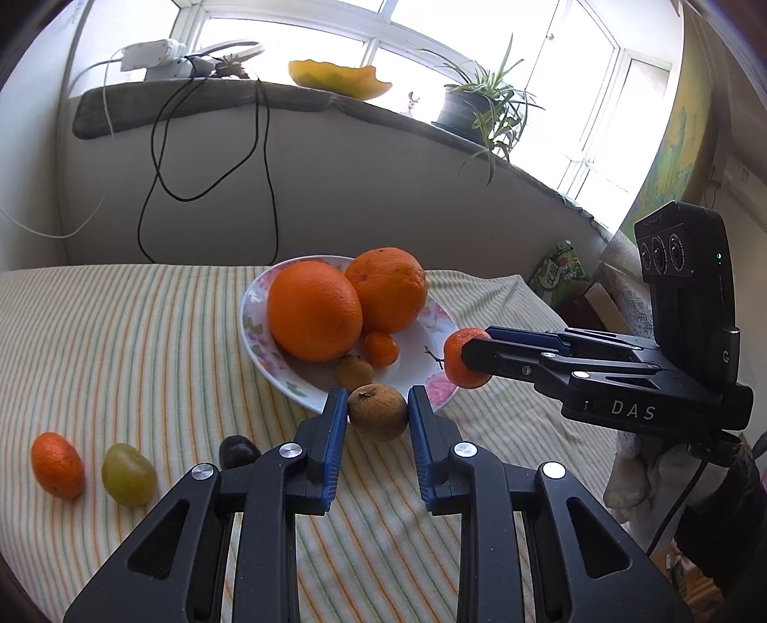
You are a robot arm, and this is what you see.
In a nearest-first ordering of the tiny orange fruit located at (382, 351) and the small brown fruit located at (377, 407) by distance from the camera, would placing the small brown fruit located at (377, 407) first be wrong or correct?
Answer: Correct
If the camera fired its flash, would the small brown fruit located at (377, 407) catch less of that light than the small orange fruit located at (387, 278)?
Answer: No
